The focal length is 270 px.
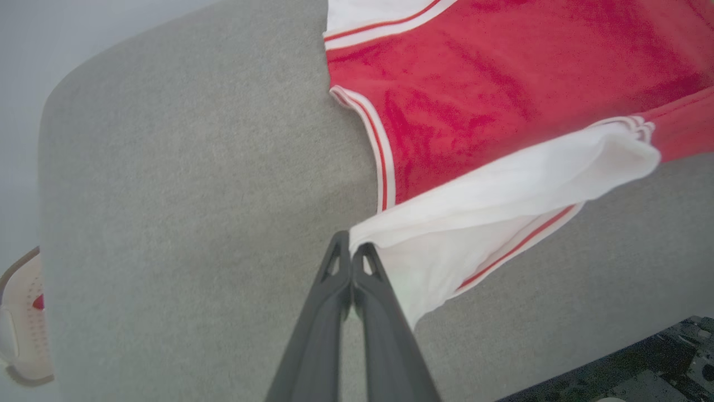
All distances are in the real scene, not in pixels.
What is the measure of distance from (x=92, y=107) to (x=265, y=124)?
229mm

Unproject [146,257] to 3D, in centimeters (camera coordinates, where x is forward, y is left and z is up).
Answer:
(25.3, 19.8, -6.2)

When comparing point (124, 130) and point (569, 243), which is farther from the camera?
point (124, 130)

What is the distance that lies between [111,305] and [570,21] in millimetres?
528

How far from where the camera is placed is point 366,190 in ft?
0.80

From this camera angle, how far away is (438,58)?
265 millimetres

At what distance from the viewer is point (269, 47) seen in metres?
0.29

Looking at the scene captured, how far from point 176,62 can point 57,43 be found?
10.60 inches

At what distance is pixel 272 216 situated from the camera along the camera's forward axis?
24.8cm

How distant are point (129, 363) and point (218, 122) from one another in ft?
0.79

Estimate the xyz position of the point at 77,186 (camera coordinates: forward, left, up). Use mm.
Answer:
(284, 303, 6)

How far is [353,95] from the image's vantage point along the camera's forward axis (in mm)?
251

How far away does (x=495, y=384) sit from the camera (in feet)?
0.73

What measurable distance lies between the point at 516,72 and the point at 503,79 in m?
0.01

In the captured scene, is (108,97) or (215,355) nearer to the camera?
(215,355)

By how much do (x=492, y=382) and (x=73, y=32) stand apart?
689 mm

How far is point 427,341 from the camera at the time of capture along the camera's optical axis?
227 millimetres

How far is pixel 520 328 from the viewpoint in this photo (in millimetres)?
226

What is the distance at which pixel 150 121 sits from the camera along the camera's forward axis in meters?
0.29

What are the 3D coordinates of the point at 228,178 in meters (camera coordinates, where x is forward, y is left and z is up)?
(0.259, 0.121, 0.013)
